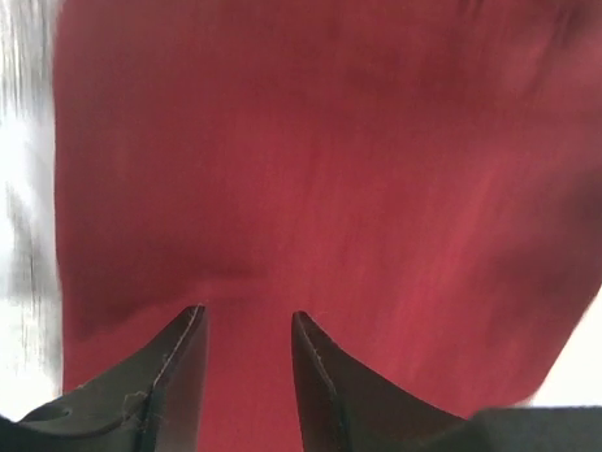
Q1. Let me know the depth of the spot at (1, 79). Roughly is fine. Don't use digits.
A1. one hundred eleven millimetres

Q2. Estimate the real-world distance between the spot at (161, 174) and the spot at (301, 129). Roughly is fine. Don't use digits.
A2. forty-one millimetres

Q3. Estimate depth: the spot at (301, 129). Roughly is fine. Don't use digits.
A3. one hundred forty-six millimetres

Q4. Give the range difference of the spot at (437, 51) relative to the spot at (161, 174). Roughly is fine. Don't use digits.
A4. twenty-six millimetres

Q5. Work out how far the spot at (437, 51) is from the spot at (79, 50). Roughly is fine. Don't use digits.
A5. one hundred millimetres

